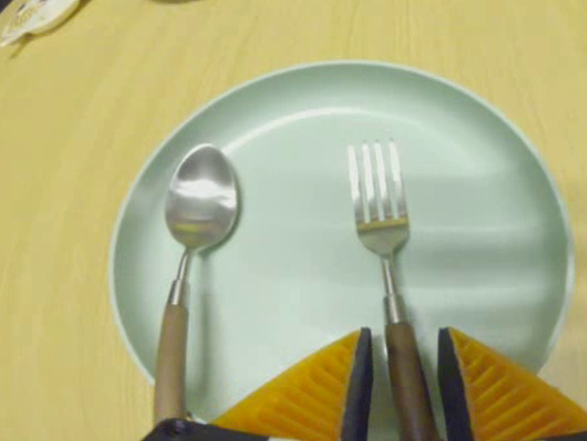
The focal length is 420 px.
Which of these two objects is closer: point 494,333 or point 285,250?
point 494,333

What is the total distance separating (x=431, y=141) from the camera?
0.647ft

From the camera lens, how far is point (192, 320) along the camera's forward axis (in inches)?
7.56

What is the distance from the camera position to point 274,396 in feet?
0.364

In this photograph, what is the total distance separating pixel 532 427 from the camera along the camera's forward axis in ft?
0.253

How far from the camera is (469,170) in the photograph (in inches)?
7.28

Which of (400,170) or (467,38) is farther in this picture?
(467,38)

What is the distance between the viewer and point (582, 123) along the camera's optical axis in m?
0.187

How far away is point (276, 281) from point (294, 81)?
0.395 feet

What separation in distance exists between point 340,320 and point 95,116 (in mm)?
257

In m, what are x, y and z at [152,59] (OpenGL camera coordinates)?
(-0.128, 0.144, -0.312)

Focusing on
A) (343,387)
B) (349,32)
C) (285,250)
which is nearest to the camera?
(343,387)

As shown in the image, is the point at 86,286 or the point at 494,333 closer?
the point at 494,333

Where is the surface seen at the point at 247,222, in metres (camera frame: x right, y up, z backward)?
(-0.023, -0.002, -0.210)

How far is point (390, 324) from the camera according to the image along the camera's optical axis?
0.511 feet

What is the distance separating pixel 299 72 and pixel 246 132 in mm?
47

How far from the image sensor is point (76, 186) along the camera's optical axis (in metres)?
0.265

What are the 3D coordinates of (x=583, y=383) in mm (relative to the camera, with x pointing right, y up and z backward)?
(114, -88, -134)

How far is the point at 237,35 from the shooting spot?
0.298 metres

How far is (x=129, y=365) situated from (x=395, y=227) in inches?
6.44

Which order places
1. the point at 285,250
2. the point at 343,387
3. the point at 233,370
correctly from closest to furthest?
1. the point at 343,387
2. the point at 233,370
3. the point at 285,250

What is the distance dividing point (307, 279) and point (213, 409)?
8.3 centimetres

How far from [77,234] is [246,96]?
0.149 metres
